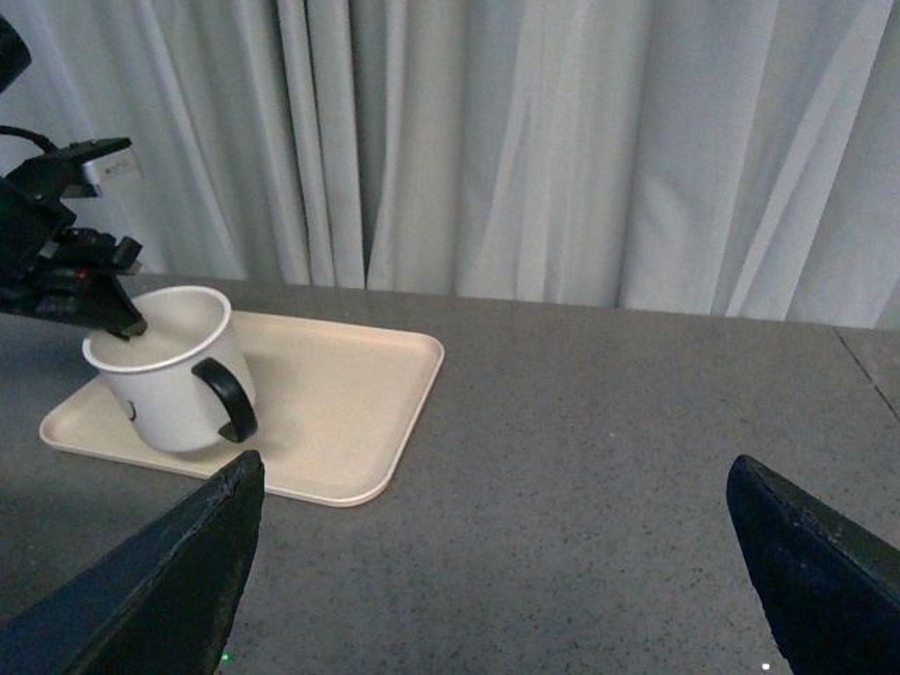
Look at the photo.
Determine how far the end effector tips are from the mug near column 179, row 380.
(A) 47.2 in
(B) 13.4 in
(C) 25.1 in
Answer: B
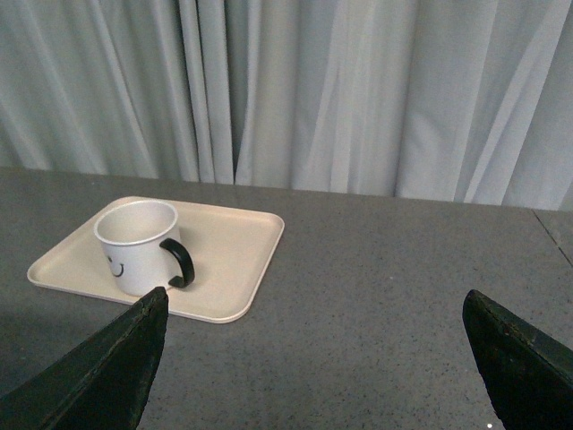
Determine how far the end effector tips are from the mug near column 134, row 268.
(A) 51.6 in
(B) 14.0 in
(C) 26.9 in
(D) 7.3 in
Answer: B
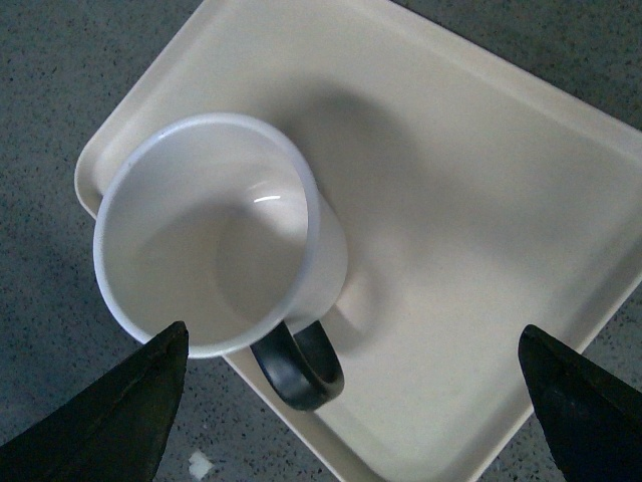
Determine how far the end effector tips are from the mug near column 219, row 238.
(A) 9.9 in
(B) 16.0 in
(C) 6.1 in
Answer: C
